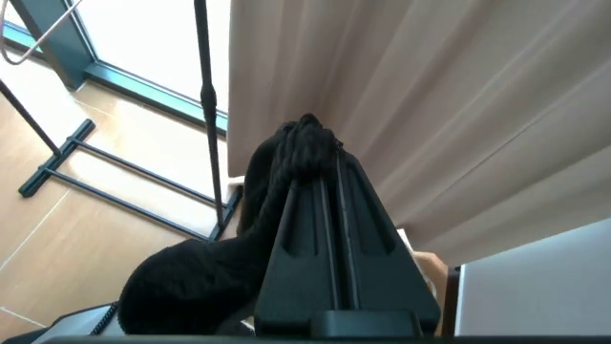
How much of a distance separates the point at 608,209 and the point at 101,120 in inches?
74.04

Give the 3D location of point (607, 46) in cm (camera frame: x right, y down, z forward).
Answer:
(47.9, -19.4, 47.8)

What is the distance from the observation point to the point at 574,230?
87.2cm

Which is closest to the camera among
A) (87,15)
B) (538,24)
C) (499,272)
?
(538,24)

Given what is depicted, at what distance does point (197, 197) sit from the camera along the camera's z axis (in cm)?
136.1

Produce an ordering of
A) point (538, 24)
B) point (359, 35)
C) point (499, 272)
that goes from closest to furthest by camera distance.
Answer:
point (538, 24)
point (359, 35)
point (499, 272)

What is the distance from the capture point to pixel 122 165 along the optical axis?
1.358 metres

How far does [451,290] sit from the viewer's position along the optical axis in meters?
1.307

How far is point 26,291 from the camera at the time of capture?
1060mm

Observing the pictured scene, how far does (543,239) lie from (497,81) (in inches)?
26.51

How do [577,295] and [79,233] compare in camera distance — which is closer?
[577,295]

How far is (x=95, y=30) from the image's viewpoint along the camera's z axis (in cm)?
140.3

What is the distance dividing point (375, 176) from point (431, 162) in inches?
7.01

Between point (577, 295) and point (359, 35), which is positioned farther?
point (577, 295)

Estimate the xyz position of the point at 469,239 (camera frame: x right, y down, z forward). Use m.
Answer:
(0.601, 0.250, 1.103)

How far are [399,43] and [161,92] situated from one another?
1324 mm

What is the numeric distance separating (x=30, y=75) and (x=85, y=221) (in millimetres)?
861

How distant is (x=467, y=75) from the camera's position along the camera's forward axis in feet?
1.951

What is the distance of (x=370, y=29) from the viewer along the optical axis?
58.9cm

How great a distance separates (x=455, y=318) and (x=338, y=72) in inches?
43.23

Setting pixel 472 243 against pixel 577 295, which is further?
pixel 472 243

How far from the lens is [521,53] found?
0.516m

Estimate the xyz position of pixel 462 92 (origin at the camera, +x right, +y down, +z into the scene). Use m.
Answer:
(0.326, -0.159, 0.624)
